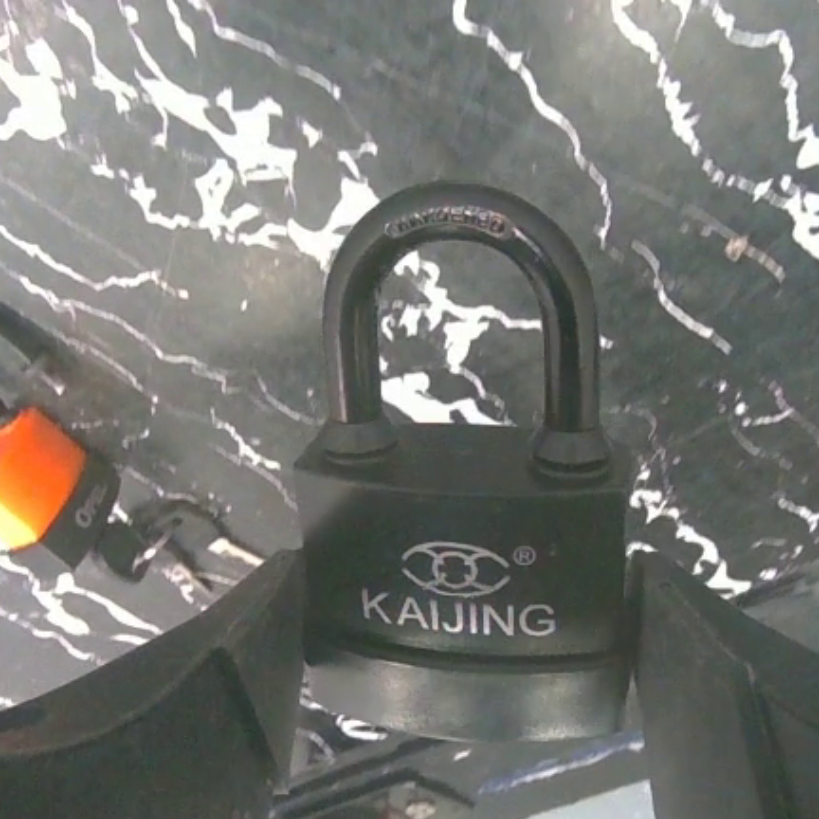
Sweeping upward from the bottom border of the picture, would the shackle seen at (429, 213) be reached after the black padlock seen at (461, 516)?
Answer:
yes
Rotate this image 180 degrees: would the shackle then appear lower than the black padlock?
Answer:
yes
